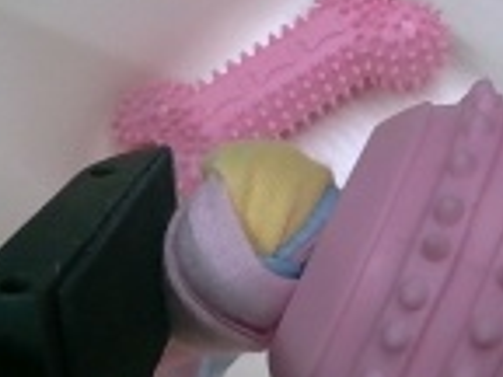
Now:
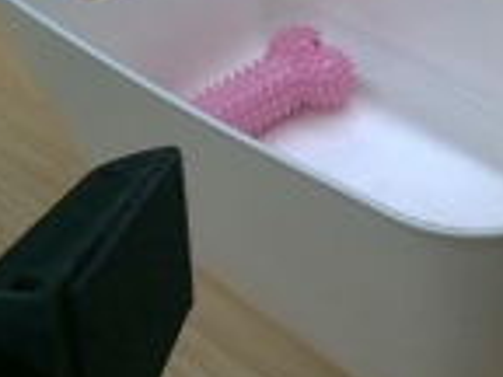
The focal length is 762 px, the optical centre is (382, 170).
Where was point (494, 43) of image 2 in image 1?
out of view
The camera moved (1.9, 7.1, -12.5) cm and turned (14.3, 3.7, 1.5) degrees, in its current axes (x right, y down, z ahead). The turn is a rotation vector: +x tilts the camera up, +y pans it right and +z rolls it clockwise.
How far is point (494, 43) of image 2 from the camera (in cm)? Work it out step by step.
Same point in image 1: out of view, so can't triangulate
Estimated depth ≈ 37.5 cm
